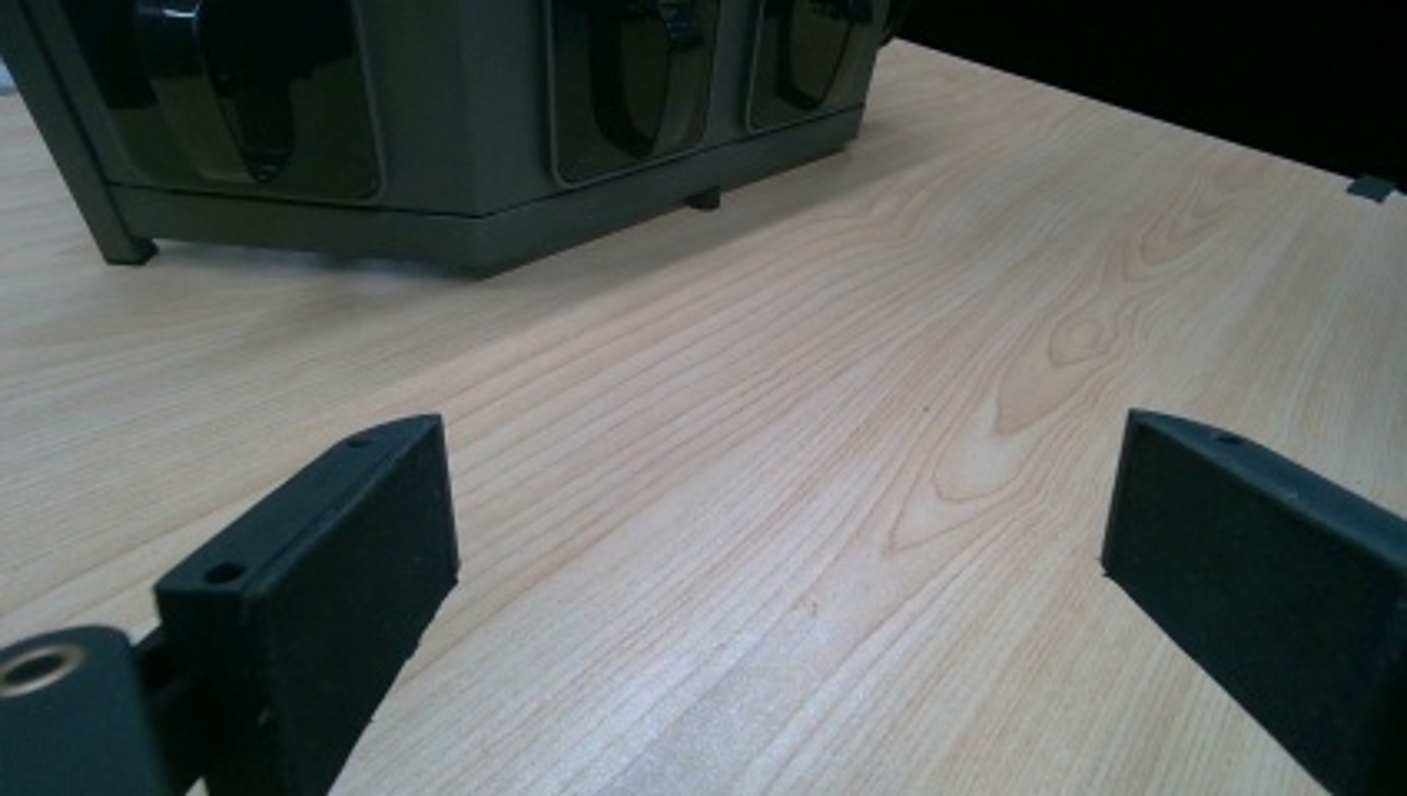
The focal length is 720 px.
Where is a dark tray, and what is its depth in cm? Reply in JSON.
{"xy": [433, 170], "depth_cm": 24.6}
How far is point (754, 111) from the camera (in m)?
0.339
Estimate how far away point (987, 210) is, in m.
0.391
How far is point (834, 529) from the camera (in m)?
0.203
